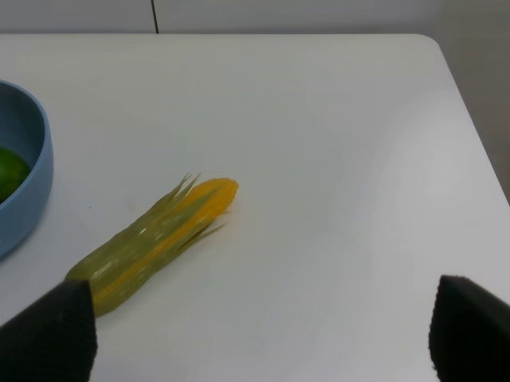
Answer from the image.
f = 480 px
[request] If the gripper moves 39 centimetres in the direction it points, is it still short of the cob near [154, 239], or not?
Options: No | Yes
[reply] No
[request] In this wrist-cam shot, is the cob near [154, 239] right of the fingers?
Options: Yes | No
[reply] No
